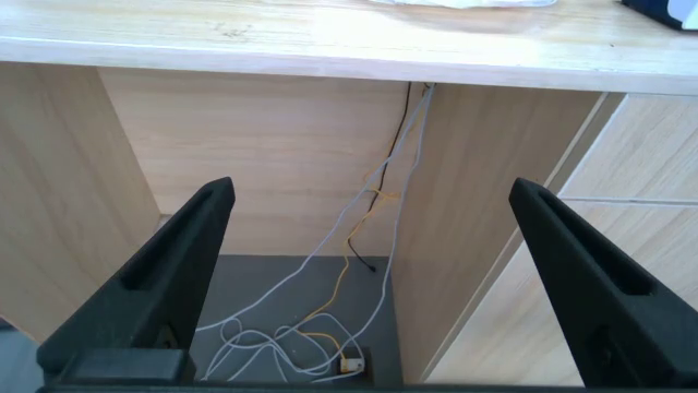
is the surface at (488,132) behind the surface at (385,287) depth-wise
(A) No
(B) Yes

A

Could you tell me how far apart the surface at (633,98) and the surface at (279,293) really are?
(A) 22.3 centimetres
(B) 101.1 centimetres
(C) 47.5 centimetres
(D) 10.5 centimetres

B

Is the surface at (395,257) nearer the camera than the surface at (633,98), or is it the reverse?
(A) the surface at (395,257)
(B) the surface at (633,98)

B

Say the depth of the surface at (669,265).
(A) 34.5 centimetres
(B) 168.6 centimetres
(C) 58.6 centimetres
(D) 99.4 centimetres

C

